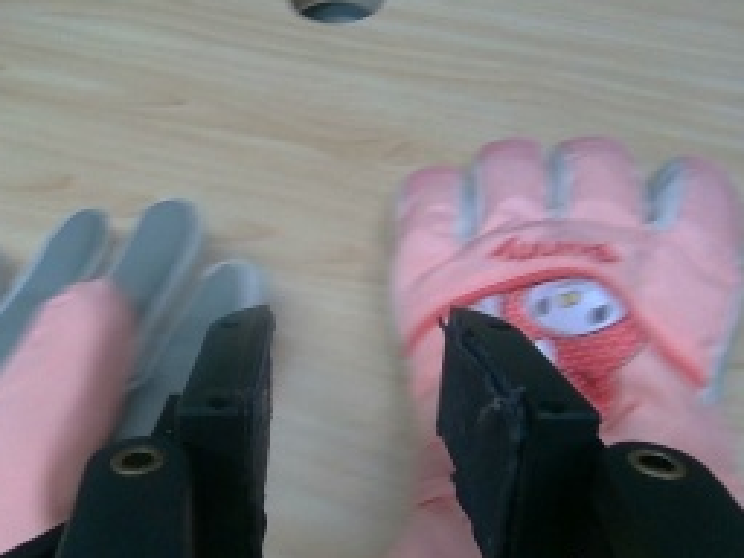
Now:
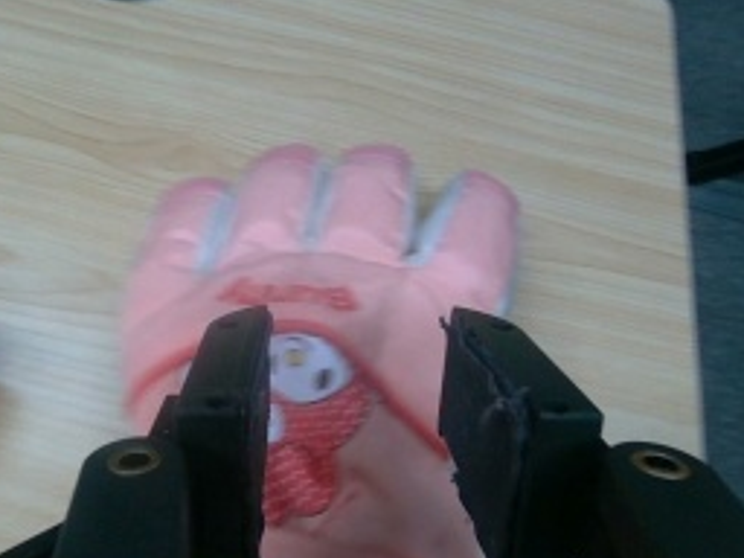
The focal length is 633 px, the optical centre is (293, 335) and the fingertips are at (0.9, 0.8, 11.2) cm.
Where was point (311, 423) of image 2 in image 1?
[587, 351]
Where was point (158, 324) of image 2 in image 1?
[434, 278]
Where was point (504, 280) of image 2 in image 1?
[737, 245]
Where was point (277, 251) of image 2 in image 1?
[534, 218]
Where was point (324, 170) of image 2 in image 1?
[549, 157]
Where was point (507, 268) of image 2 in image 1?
[738, 236]
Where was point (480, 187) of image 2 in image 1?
[701, 168]
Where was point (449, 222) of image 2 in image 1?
[682, 195]
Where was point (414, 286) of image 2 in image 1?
[664, 245]
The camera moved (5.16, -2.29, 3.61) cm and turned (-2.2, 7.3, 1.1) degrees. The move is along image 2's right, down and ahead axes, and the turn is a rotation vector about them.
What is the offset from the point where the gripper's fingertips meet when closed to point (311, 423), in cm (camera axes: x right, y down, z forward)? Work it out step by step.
Match in image 1: (587, 351)
Lens distortion: small
With the camera's turn undone = (587, 351) rotated by (2.2, -7.3, -1.1) degrees = (494, 322)
Disparity in x = 494 - 311 = 183 px
Pixels from centre = 494 - 293 = 201 px
Depth = (focal length × move right - pixels from centre × move ahead) / disparity = (633 × 5.16 - 201 × 3.61) / 183 = (3266.28 - 725.61) / 183 = 2540.67 / 183 = 13.9 cm
Right of the camera = (x - centre x) × depth / focal length = (311 - 293) × 13.9 / 633 = 0.4 cm
Down from the camera = (y - centre y) × depth / focal length = (423 - 335) × 13.9 / 633 = 1.9 cm
Offset = (right, down, depth) - fingertips = (0.4, 1.9, 13.9) - (0.9, 0.8, 11.2) = (-0.5, 1.1, 2.7) cm
Between the fingers? no
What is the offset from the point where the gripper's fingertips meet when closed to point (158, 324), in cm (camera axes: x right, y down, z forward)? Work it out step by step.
Match in image 1: (434, 278)
Lens distortion: small
With the camera's turn undone = (434, 278) rotated by (2.2, -7.3, -1.1) degrees = (350, 253)
Disparity in x = 350 - 158 = 192 px
Pixels from centre = 350 - 293 = 57 px
Depth = (focal length × move right - pixels from centre × move ahead) / disparity = (633 × 5.16 - 57 × 3.61) / 192 = (3266.28 - 205.77) / 192 = 3060.51 / 192 = 15.9 cm
Right of the camera = (x - centre x) × depth / focal length = (158 - 293) × 15.9 / 633 = -3.4 cm
Down from the camera = (y - centre y) × depth / focal length = (324 - 335) × 15.9 / 633 = -0.3 cm
Offset = (right, down, depth) - fingertips = (-3.4, -0.3, 15.9) - (0.9, 0.8, 11.2) = (-4.3, -1.1, 4.7) cm
Between the fingers? no
